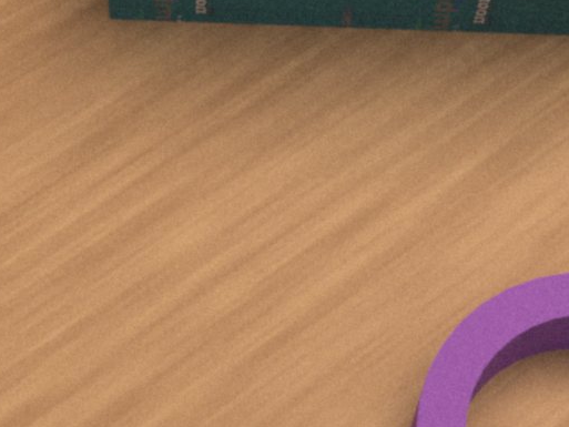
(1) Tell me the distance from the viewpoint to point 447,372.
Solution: About 417 millimeters
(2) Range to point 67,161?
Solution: About 471 millimeters
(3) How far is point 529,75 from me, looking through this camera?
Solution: About 494 millimeters
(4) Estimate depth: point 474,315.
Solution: About 426 millimeters
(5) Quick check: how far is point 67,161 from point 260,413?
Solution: About 101 millimeters
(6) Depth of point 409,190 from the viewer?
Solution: About 472 millimeters
